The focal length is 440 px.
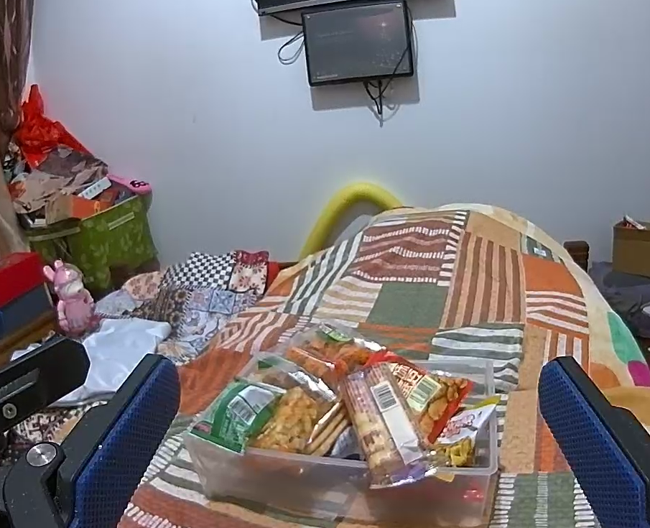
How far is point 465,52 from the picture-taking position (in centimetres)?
146.7

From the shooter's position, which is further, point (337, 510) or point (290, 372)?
point (290, 372)

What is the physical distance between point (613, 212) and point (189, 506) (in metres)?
1.834

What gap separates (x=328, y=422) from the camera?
37.8 cm

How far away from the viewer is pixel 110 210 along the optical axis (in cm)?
168.7

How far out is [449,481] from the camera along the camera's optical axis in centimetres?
28.5

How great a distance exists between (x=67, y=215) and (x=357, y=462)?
161.7cm

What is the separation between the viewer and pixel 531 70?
143.3 centimetres

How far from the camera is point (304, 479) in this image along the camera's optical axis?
32.6 centimetres

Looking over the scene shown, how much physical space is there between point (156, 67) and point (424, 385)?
1.867 metres

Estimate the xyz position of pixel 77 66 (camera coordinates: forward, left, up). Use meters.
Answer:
(1.798, 1.245, 0.951)

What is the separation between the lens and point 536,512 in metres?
0.293

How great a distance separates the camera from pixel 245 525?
0.332m

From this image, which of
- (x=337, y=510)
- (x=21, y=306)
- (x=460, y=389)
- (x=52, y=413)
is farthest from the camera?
(x=21, y=306)

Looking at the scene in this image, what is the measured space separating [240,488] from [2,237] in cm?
178.5

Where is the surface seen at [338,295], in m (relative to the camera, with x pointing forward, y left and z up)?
(0.721, -0.022, -0.051)

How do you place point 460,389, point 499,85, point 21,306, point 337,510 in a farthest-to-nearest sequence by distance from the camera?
1. point 499,85
2. point 21,306
3. point 460,389
4. point 337,510

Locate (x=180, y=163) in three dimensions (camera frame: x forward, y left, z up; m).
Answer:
(1.876, 0.649, 0.440)

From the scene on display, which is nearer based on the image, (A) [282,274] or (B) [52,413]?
(B) [52,413]

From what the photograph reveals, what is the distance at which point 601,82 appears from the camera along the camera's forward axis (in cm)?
137.6

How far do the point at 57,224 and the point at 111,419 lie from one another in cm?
179.3

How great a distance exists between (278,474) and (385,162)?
1503 mm

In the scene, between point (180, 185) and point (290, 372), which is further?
point (180, 185)
